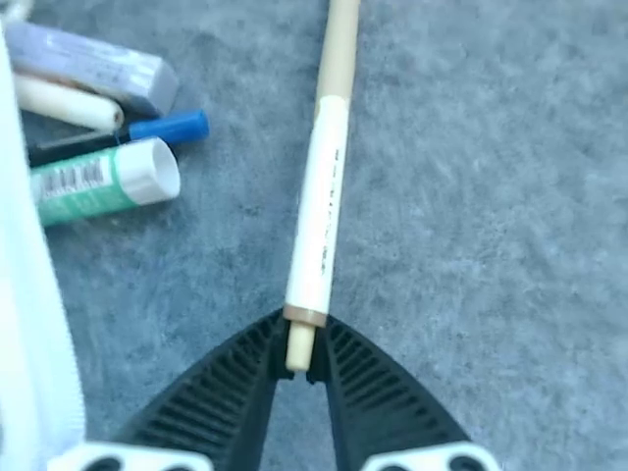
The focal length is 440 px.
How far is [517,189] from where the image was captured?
14.6 centimetres

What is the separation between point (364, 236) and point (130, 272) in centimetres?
8.2

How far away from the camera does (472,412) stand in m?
0.138

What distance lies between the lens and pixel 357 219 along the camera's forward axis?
150mm

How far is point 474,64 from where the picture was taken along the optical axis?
15.4cm

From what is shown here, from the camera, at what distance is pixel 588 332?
0.138 metres

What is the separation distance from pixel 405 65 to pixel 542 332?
0.329 ft

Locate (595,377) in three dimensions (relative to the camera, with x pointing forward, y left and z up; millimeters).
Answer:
(136, -82, -43)

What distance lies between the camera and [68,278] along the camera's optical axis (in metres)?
0.155

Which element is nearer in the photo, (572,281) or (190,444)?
(190,444)

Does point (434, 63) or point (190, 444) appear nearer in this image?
point (190, 444)

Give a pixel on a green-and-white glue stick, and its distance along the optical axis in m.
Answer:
[104,182], 0.143 m

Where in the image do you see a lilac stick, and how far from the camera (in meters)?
[94,66], 0.152 meters

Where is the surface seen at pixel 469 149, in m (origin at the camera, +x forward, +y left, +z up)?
(0.150, -0.048, 0.029)

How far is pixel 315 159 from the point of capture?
12.5 cm

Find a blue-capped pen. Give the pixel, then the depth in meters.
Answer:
(168, 128), 0.152 meters

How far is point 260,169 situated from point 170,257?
0.044 meters

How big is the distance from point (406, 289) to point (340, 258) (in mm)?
24

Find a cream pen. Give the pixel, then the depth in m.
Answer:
(64, 104), 0.154 m

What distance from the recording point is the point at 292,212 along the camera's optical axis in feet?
0.498
